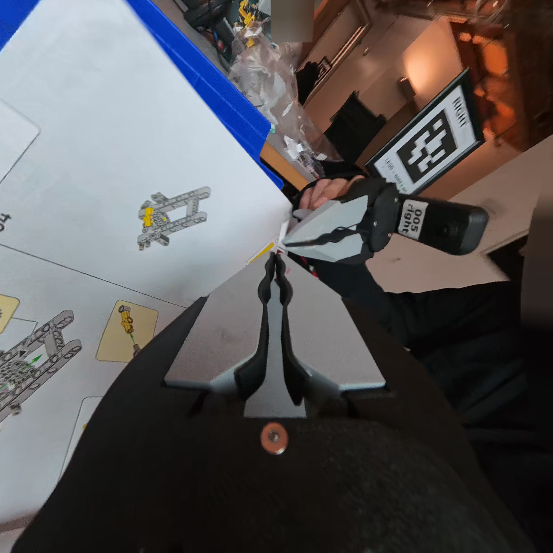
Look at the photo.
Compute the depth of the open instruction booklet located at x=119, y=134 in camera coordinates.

121 mm, roughly.

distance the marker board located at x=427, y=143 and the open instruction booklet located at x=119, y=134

The distance is about 852 mm.

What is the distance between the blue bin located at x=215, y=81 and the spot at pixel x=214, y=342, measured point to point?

About 457 mm.

